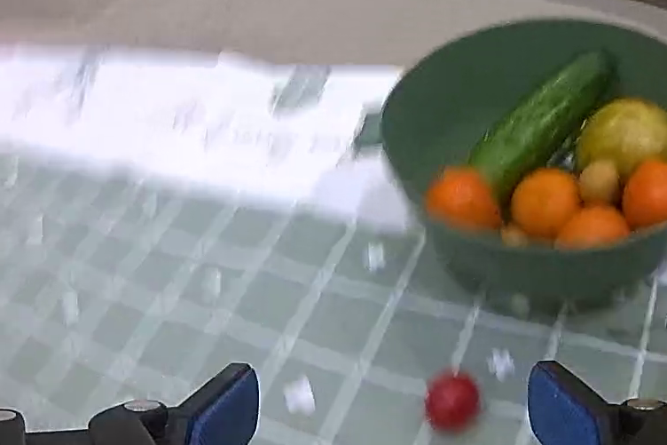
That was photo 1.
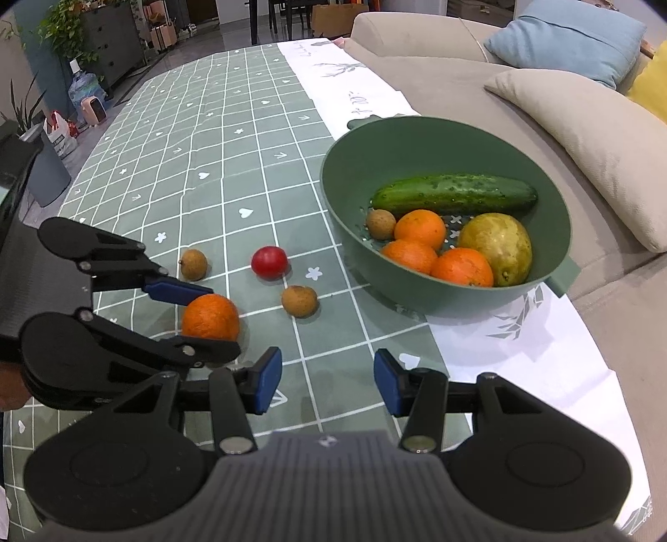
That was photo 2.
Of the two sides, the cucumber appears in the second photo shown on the right.
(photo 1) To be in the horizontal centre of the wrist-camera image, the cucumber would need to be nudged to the left.
